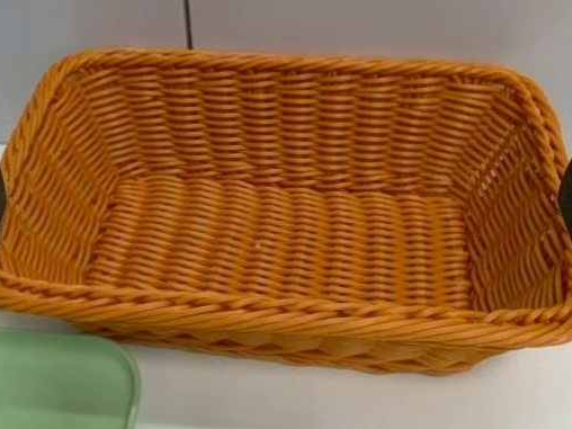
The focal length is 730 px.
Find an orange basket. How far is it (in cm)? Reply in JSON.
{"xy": [283, 208], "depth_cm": 47.3}
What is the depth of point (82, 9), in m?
0.451
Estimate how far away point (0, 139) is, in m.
0.543
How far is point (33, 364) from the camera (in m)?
0.410
